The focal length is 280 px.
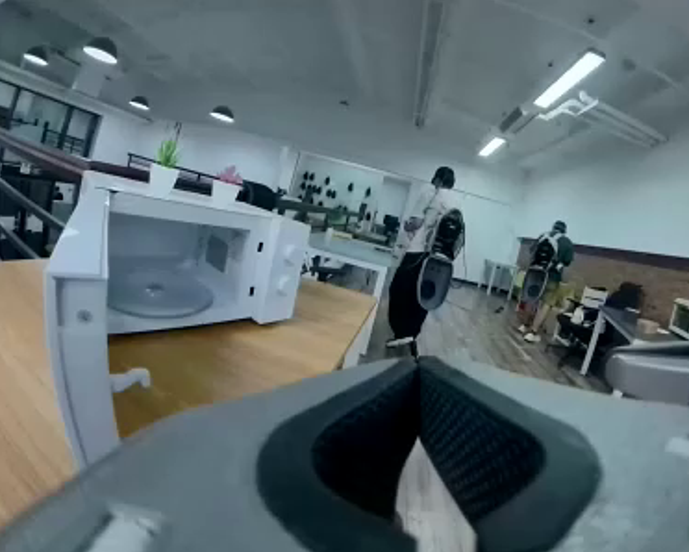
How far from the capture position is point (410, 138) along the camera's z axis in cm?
471.8

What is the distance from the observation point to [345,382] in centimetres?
9.7

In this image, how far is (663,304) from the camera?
1.747 meters

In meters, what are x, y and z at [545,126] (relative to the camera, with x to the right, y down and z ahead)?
(3.005, -2.246, 3.110)

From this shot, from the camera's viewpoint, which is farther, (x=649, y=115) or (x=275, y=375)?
(x=649, y=115)

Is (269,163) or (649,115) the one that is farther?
(269,163)

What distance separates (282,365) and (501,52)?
12.153ft

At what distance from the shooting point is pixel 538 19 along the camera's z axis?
5.051 ft

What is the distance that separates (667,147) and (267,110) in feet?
21.214

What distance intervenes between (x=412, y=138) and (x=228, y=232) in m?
4.968

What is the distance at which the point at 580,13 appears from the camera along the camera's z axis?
1180 mm

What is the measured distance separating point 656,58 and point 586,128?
5.931 ft

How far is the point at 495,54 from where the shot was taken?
229.9cm

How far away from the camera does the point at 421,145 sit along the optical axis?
471.3cm

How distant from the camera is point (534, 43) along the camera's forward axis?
1.860 m

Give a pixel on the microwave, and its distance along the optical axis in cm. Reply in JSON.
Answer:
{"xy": [182, 256], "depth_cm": 78.6}

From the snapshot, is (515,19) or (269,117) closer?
(515,19)

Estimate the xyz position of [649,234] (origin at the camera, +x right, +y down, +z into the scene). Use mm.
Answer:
(3475, -325, 2001)

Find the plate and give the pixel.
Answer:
(158, 297)
